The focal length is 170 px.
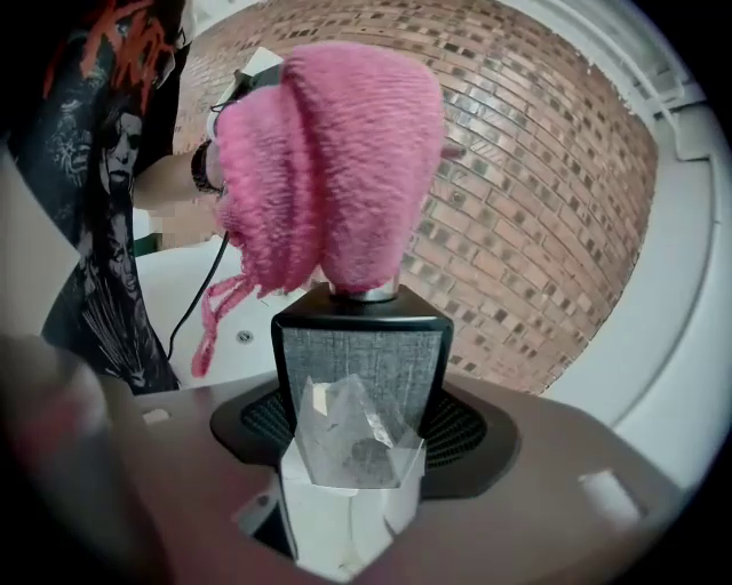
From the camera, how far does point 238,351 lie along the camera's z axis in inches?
19.32

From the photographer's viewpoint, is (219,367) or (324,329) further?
(219,367)

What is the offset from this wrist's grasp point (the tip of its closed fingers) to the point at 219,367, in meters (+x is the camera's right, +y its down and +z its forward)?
(-0.445, 0.197, 0.310)

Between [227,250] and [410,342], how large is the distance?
0.96 meters

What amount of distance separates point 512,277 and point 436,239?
296mm

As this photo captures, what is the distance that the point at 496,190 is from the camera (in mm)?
401

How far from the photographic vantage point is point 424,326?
0.05 m

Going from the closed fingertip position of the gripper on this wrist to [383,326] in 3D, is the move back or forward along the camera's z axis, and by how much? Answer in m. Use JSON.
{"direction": "back", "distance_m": 0.052}

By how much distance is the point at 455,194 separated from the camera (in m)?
0.44

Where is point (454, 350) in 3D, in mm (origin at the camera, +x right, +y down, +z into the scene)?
(357, 249, 614)

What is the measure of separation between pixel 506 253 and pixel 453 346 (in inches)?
15.32

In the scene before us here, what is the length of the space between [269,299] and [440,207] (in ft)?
2.26

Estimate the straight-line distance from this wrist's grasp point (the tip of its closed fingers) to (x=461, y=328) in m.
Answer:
0.60

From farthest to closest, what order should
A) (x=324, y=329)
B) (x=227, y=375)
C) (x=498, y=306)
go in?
(x=498, y=306), (x=227, y=375), (x=324, y=329)

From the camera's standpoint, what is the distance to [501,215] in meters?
0.42

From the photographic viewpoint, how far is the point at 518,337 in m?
0.53

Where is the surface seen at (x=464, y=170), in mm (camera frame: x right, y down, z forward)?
(298, -344, 410)

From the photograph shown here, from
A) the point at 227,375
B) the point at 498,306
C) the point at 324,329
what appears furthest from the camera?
the point at 498,306

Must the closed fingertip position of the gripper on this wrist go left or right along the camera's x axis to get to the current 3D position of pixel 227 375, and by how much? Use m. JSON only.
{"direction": "left", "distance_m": 0.414}

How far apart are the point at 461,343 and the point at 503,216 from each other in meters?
0.47

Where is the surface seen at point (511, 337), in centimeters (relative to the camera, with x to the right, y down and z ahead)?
(57.0, 19.5, 53.3)

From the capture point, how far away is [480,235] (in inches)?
18.15

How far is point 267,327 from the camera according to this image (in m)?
0.58

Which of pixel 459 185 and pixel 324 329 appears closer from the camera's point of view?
pixel 324 329

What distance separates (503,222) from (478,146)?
24.2 cm

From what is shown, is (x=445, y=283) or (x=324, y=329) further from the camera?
(x=445, y=283)

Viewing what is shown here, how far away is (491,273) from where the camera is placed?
488 mm
